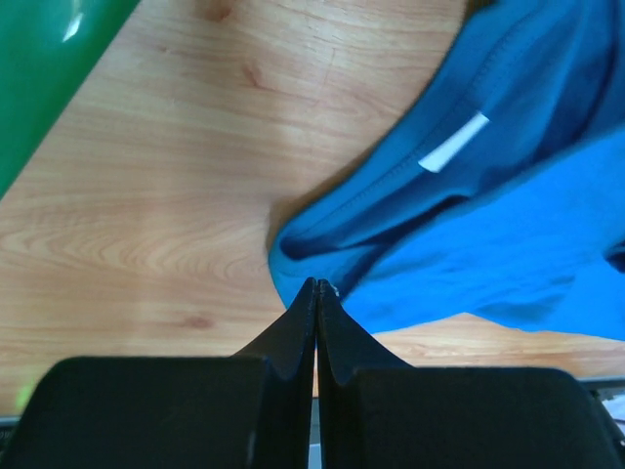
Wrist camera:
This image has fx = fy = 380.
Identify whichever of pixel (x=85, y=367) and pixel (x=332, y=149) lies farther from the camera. Pixel (x=332, y=149).
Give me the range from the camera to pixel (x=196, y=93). 11.7 cm.
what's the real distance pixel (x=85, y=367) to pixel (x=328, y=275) 15.3 cm.
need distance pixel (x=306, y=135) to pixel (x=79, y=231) 9.5 cm.
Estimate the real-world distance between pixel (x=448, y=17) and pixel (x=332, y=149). 5.6 cm.
